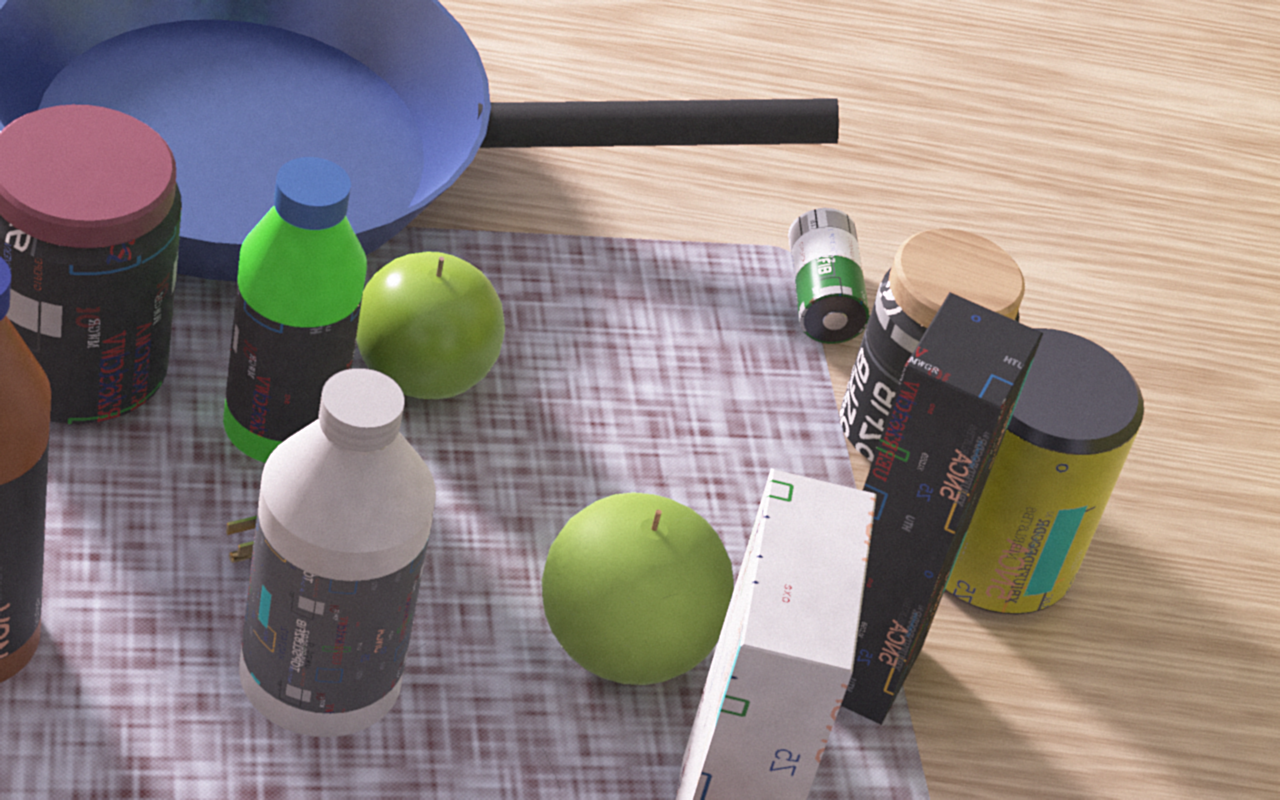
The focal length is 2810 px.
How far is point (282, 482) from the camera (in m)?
1.045
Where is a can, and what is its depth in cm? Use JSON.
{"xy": [1049, 478], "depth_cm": 116.3}
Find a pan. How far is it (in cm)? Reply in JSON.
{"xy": [327, 102], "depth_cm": 138.5}
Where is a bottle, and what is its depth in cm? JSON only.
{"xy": [293, 308], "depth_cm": 114.9}
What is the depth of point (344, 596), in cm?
105.6
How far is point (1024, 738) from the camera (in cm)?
118.0
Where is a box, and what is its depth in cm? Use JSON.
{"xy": [931, 484], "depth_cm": 107.6}
